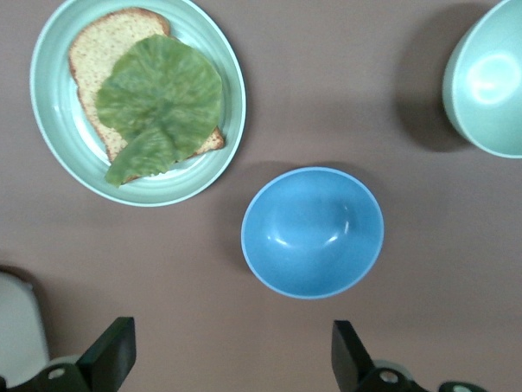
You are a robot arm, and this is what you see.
### How far must the jaws travel forward to reach the level of the green plate at [49, 104]?
Around 16.8 cm

### My camera shows the paler mint bowl at [494, 78]; should I move up or down in this frame to point straight at it?
Up

### Relative to the gripper, is the paler mint bowl at [494, 78] on the left? Reply YES or NO.
NO

### Please say if the green plate at [49, 104] is on the left or right of the tool.
Left

### Tell me the along-axis distance from the gripper's tips to the paler mint bowl at [494, 78].
Around 16.7 cm

